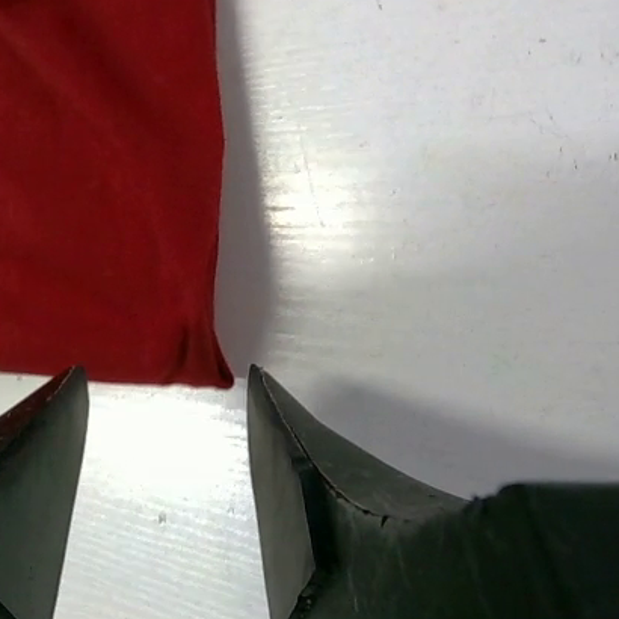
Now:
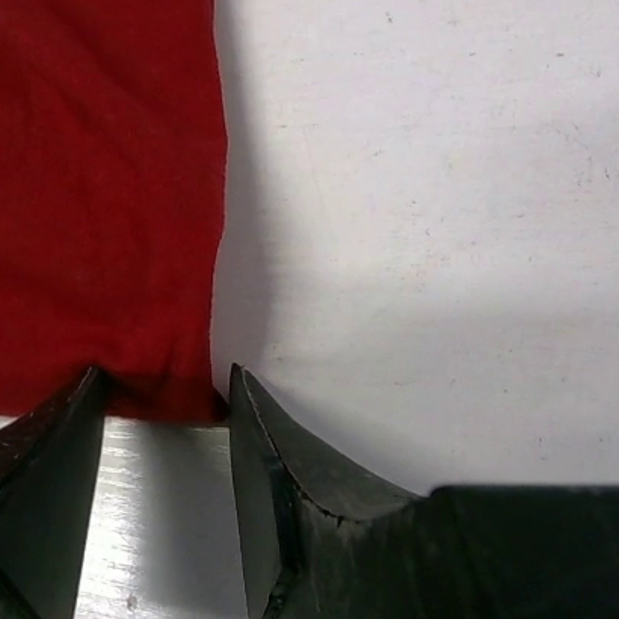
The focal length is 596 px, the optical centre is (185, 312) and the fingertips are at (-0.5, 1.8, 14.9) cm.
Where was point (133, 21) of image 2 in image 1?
[141, 27]
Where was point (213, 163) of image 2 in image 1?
[211, 168]
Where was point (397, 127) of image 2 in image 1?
[382, 118]
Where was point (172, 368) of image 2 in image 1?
[187, 349]
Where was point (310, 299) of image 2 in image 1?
[303, 282]
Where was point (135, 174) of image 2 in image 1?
[147, 175]
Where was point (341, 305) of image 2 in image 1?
[331, 287]
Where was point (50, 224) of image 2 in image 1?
[82, 220]
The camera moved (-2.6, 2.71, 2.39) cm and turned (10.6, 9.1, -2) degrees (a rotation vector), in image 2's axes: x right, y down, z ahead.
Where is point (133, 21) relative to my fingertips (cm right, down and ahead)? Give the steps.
Match in image 1: (141, 27)
Lens distortion: small
Corrected for the turn = (141, 27) rotated by (-10.6, -9.1, 2) degrees = (58, 145)
Shift in y = 145 - 21 = 124 px
Pixels from centre = 145 - 312 = -167 px
Depth = (focal length * move down - pixels from centre * move ahead) / shift = (596 * 2.71 - (-167) * 2.39) / 124 = (1615.16 - (-399.13)) / 124 = 2014.29 / 124 = 16.2 cm
Right of the camera = (x - centre x) * depth / focal length = (133 - 185) * 16.2 / 596 = -1.4 cm
Down from the camera = (y - centre y) * depth / focal length = (21 - 312) * 16.2 / 596 = -7.9 cm
Offset = (right, down, depth) - fingertips = (-1.4, -7.9, 16.2) - (-0.5, 1.8, 14.9) = (-0.9, -9.7, 1.3) cm
Between the fingers? no
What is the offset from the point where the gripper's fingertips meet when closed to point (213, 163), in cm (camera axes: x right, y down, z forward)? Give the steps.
Match in image 1: (211, 168)
Lens distortion: small
Corrected for the turn = (211, 168) rotated by (-10.6, -9.1, 2) degrees = (119, 280)
Shift in y = 280 - 163 = 117 px
Pixels from centre = 280 - 312 = -32 px
Depth = (focal length * move down - pixels from centre * move ahead) / shift = (596 * 2.71 - (-32) * 2.39) / 117 = (1615.16 - (-76.48)) / 117 = 1691.64 / 117 = 14.5 cm
Right of the camera = (x - centre x) * depth / focal length = (213 - 185) * 14.5 / 596 = 0.7 cm
Down from the camera = (y - centre y) * depth / focal length = (163 - 312) * 14.5 / 596 = -3.6 cm
Offset = (right, down, depth) - fingertips = (0.7, -3.6, 14.5) - (-0.5, 1.8, 14.9) = (1.2, -5.4, -0.4) cm
Between the fingers? no
